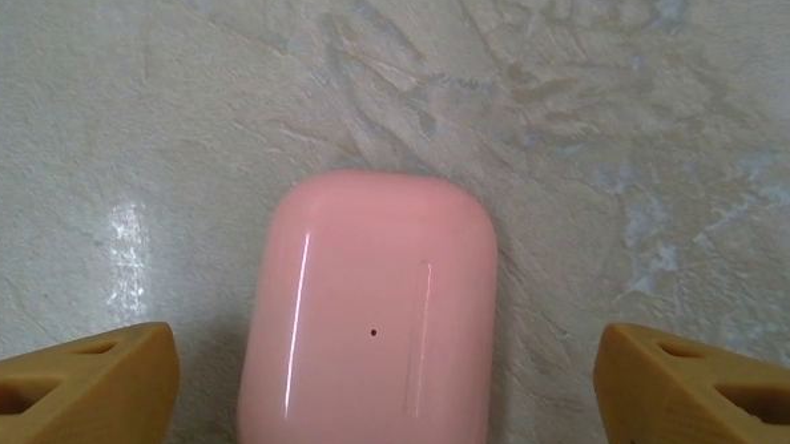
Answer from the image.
gripper to the pink case near column 369, row 360 move?? left right up down fwd back
Measure in centimetres. Count right and down and forward as positive.
-0.3, +0.0, -0.3
